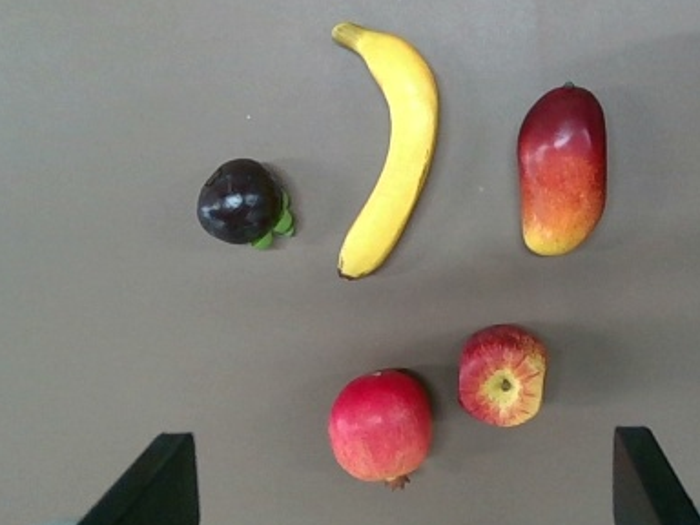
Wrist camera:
Question: How far should the hand move laterally to line up with the apple at (504, 354) in cm?
Answer: Right 4.5 centimeters

Question: Would you say the plain red round fruit at (381, 416) is less than 30 centimeters from the gripper's fingertips? Reply YES or NO.
Answer: NO

Question: If the gripper were to line up with the banana at (401, 72), would it shift left or right?
Answer: Left

Question: How far in front of the tool tip does the apple at (504, 354) sit along the gripper's axis, ignoring sideways offset in cm?
Answer: Roughly 32.4 centimeters

